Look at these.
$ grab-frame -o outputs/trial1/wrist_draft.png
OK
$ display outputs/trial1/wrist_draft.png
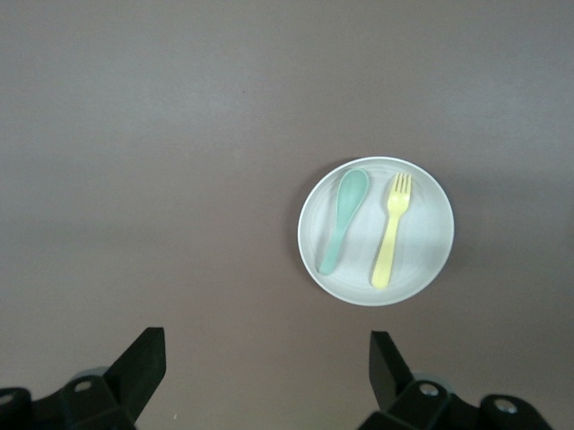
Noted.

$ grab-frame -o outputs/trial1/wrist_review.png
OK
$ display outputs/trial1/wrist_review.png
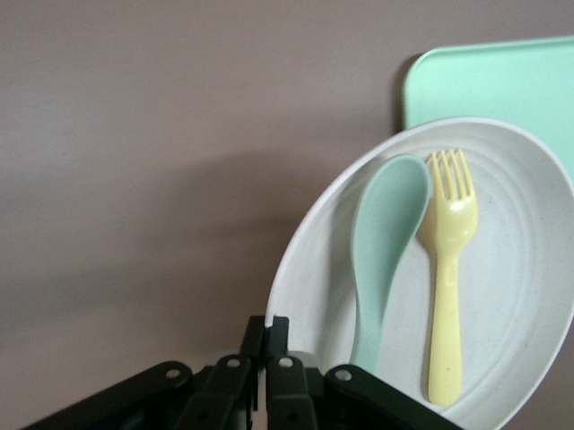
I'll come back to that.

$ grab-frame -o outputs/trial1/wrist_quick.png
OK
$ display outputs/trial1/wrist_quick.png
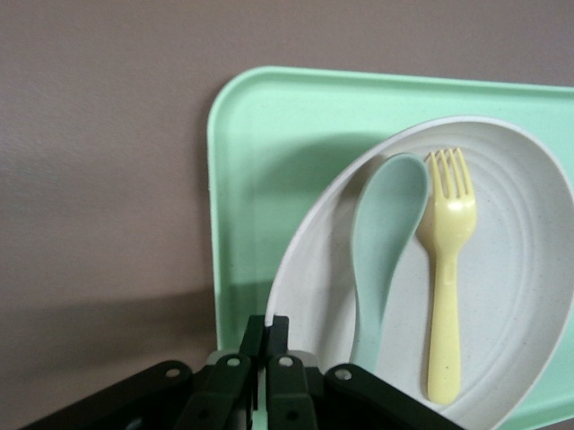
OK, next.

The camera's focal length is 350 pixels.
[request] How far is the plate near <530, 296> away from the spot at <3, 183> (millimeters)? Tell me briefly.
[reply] About 279 mm, straight-line.
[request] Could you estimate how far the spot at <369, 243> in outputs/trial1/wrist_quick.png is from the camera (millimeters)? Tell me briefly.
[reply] 159 mm or so.
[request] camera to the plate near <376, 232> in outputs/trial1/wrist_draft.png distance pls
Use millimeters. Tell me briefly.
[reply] About 470 mm from the camera.
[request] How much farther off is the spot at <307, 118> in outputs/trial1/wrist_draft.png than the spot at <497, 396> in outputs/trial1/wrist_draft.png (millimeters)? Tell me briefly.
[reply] Just about 339 mm.
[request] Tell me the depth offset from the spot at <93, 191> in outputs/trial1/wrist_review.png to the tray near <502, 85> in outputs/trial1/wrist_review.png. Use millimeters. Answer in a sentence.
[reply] It's 58 mm deeper.
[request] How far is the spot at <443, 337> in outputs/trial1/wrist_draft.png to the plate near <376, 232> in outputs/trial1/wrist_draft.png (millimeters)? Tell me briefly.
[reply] About 189 mm, straight-line.
